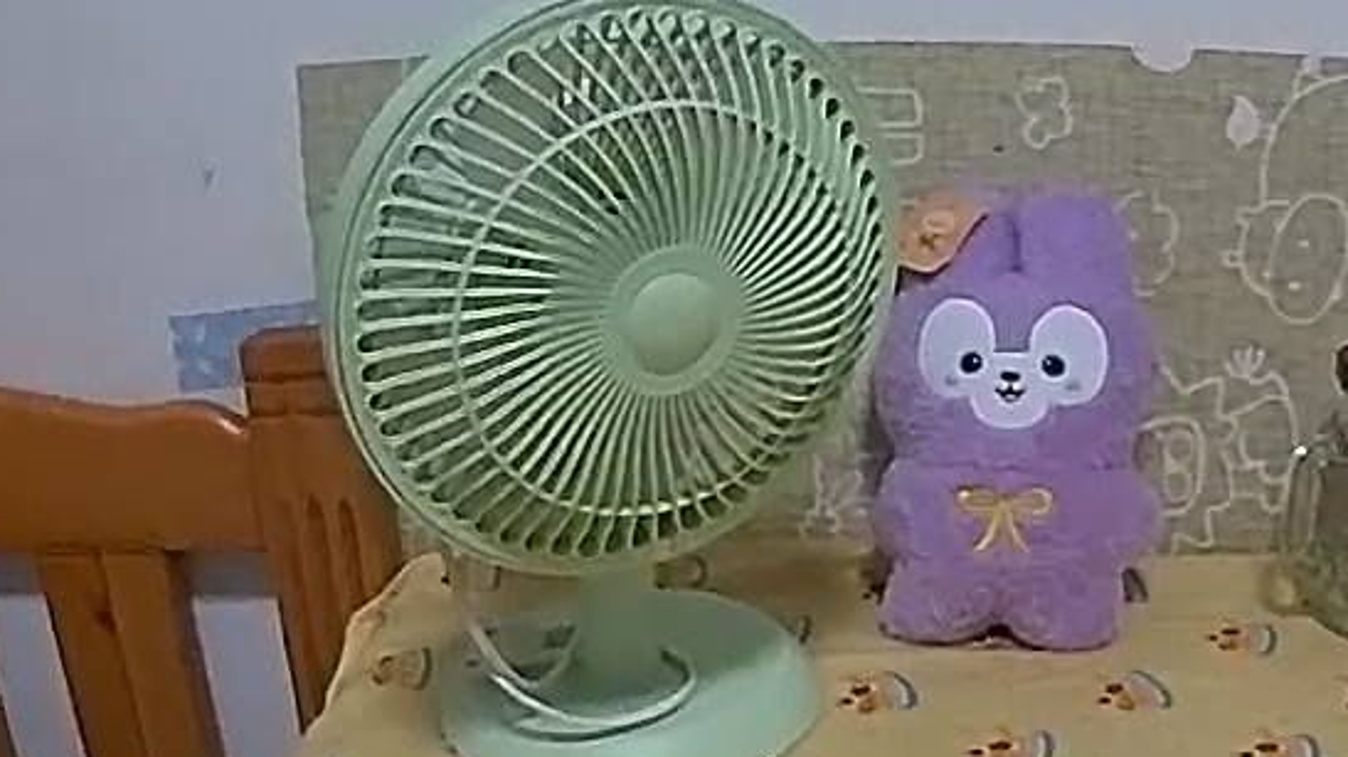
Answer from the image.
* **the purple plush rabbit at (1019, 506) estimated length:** 21.8 centimeters
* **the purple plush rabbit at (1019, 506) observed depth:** 72.2 centimeters
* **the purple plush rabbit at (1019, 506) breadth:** 12.6 centimeters
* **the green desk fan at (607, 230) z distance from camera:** 50.2 centimeters
